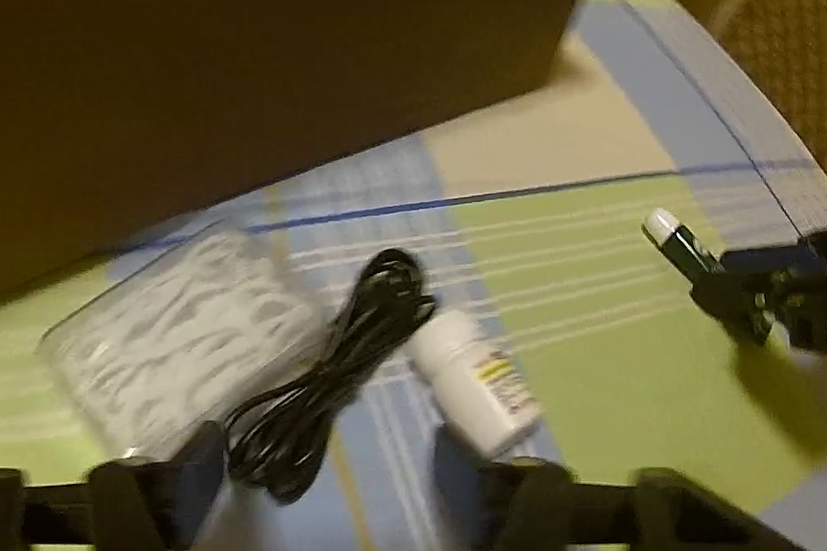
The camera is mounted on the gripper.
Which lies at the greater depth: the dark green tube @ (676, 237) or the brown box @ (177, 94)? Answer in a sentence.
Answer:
Of the dark green tube @ (676, 237) and the brown box @ (177, 94), the camera is farther from the dark green tube.
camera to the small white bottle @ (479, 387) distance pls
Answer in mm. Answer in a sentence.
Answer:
In camera coordinates, the small white bottle @ (479, 387) has a depth of 181 mm.
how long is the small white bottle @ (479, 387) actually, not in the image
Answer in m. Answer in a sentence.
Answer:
Judging from the image, the small white bottle @ (479, 387) is about 0.049 m long.
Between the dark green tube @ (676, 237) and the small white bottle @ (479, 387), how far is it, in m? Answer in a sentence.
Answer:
The 3D distance between the small white bottle @ (479, 387) and the dark green tube @ (676, 237) comes to 0.140 m.
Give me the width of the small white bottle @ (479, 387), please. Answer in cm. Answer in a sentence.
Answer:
The physical width of the small white bottle @ (479, 387) comes out to 2.8 cm.
